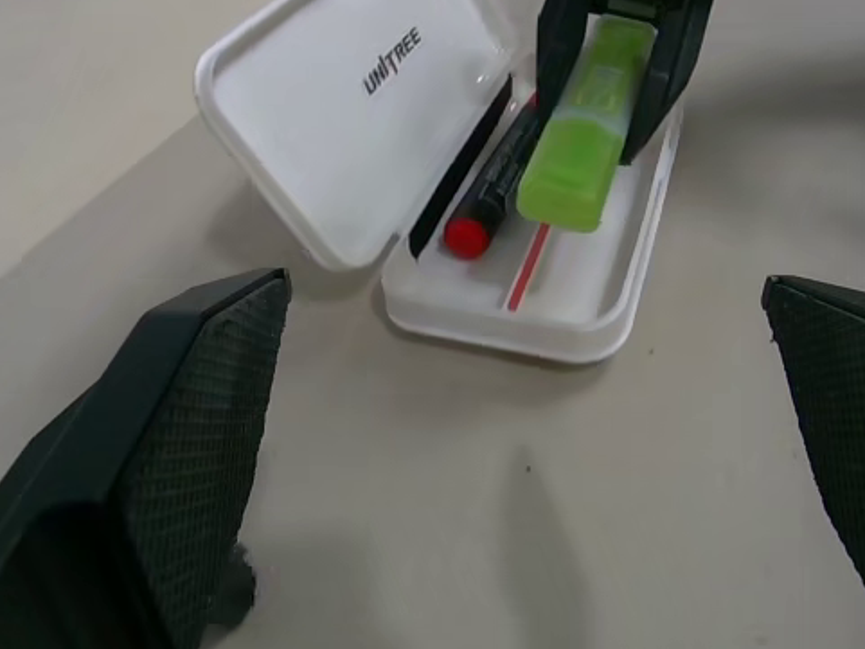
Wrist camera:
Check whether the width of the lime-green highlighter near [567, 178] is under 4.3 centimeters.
yep
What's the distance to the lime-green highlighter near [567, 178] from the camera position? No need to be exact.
21 centimeters
